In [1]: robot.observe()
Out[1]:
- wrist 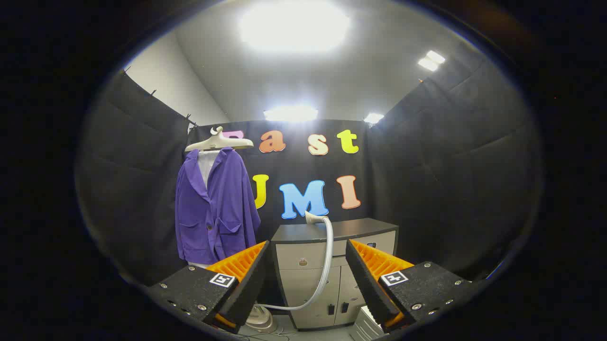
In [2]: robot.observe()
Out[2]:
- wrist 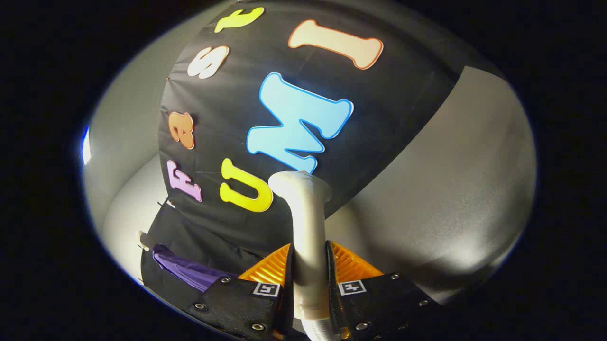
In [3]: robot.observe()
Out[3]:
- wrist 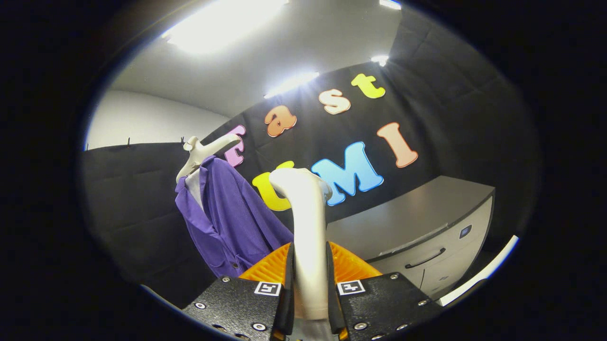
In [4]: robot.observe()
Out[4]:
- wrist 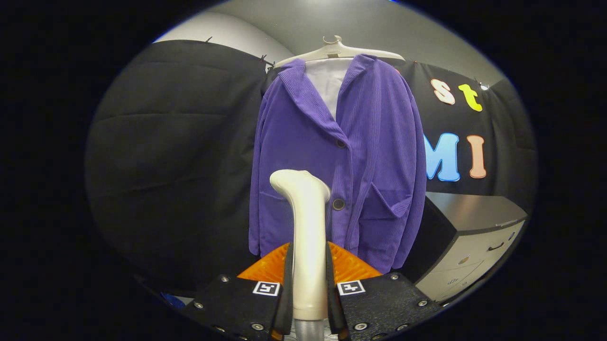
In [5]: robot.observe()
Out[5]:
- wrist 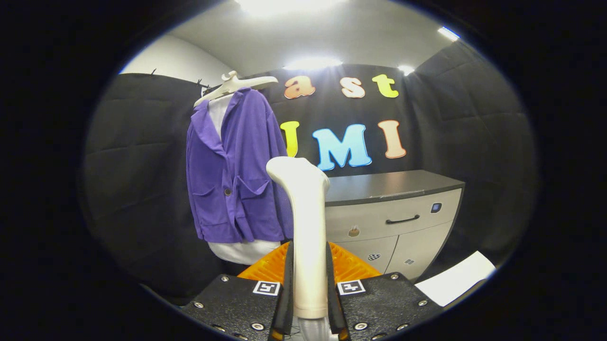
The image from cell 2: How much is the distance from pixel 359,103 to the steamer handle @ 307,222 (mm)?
They're about 430 mm apart.
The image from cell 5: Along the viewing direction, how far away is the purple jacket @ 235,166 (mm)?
Somewhere near 415 mm.
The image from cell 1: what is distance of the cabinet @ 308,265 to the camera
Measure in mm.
About 511 mm from the camera.
